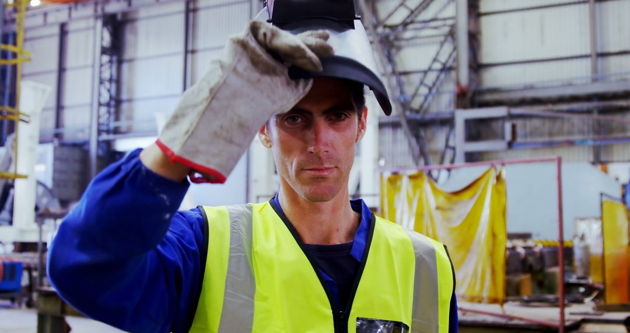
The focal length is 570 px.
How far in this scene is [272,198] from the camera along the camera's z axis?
76.1 inches

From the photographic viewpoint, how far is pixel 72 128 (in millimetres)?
20188

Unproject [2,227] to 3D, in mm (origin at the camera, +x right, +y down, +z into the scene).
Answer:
(-6963, 1359, 12734)

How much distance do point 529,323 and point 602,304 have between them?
7.58 feet

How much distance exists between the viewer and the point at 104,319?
1204mm

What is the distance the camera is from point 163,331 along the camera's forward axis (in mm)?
1405

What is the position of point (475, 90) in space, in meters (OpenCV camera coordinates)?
(4.33, -2.03, 15.38)

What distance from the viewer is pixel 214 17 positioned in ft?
60.3

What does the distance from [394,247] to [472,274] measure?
4.70 m

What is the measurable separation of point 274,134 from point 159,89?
60.1ft

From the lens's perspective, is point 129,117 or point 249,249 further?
point 129,117

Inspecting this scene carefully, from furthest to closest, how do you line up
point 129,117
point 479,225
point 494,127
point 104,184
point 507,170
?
point 129,117 > point 494,127 > point 507,170 > point 479,225 > point 104,184

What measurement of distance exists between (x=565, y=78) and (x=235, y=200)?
366 inches

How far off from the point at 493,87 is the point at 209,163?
49.8 ft

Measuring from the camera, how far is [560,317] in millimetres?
5426

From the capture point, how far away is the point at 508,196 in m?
11.6

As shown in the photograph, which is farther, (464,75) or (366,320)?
(464,75)

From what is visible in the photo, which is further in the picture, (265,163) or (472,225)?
(265,163)

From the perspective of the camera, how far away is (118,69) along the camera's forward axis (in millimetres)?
19891

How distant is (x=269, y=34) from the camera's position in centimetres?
104

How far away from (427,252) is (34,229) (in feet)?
41.9

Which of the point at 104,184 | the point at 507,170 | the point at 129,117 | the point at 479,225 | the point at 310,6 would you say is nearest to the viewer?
the point at 104,184

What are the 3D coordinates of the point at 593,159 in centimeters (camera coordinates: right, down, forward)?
(695, -18, 1425)
